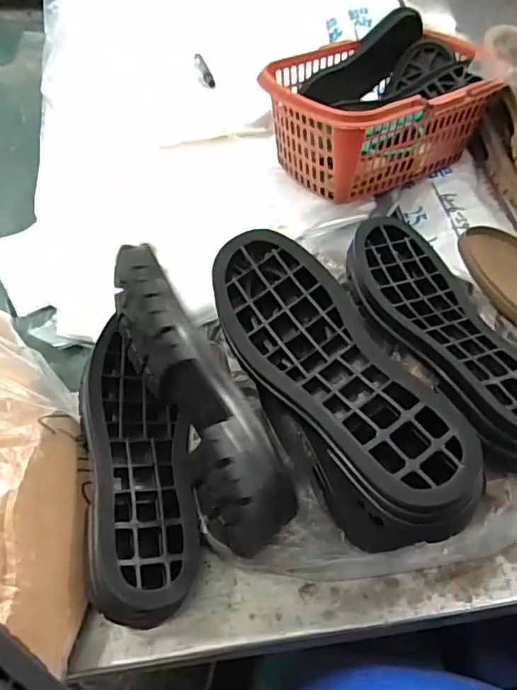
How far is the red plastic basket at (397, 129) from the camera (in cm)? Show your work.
Opposite edges: (276, 145), (504, 84)
True size ≈ 26.9 cm
Size in pixels = √((504 - 276)² + (145 - 84)²) = 236 px
Focal length ≈ 550 px
Distance = focal length · true size / size in pixels = 550 · 26.9 / 236 = 62.7 cm
